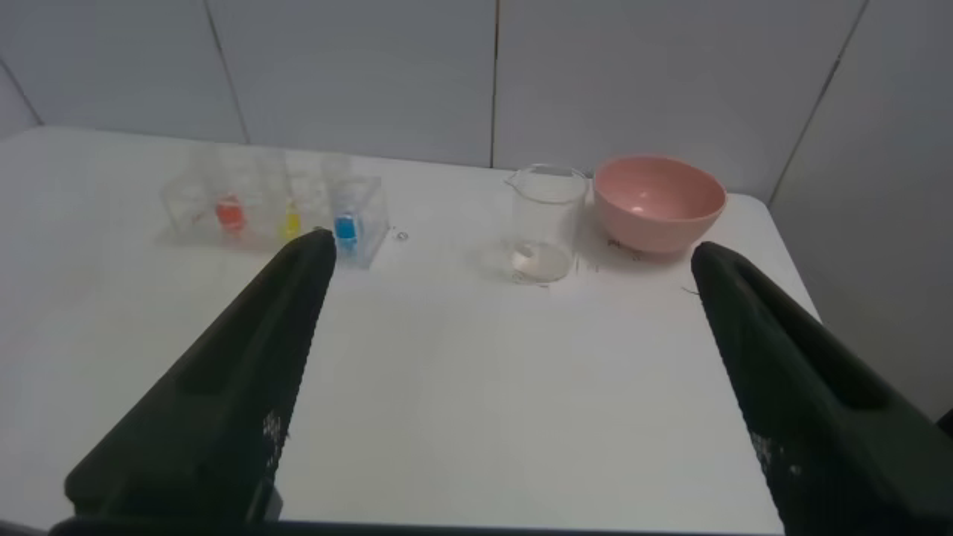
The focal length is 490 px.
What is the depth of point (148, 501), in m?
0.06
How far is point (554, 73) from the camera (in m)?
0.62
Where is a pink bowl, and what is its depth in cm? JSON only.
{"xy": [660, 198], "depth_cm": 61.6}
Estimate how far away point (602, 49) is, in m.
0.59
